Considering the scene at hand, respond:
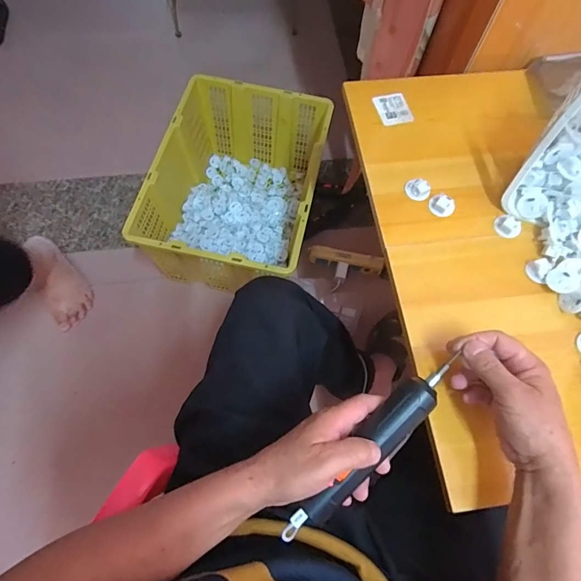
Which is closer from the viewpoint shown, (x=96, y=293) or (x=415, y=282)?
(x=415, y=282)

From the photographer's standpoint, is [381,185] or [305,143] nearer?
[381,185]

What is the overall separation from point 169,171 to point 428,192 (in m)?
0.607

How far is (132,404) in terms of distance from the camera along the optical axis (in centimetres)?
91.9

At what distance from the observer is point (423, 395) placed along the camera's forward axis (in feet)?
1.201

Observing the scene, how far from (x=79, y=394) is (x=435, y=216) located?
851mm

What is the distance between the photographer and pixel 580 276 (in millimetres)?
464

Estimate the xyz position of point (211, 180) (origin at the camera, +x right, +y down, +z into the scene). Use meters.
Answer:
(-0.224, -0.312, 1.107)

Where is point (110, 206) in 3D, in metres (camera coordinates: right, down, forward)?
(-0.503, -0.236, 1.087)

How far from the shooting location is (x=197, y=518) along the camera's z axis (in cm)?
32.5

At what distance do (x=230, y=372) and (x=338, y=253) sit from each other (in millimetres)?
553

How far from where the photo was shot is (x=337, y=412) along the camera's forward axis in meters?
0.362

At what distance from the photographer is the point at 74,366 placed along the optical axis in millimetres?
915

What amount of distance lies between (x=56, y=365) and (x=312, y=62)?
4.048 ft

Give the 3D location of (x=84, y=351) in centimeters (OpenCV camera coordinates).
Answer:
(-49.3, 14.5, 93.1)

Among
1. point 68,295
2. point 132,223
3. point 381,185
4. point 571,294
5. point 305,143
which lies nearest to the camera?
point 571,294

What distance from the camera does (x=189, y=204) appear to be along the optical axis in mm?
992

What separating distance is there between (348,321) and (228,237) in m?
0.350

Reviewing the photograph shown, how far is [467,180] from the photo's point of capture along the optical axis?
541 mm

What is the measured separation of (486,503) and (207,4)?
5.325ft

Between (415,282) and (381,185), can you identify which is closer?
(415,282)

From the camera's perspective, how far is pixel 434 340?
1.471 feet

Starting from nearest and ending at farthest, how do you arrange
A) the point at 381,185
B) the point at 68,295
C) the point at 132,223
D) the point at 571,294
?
the point at 571,294
the point at 381,185
the point at 132,223
the point at 68,295
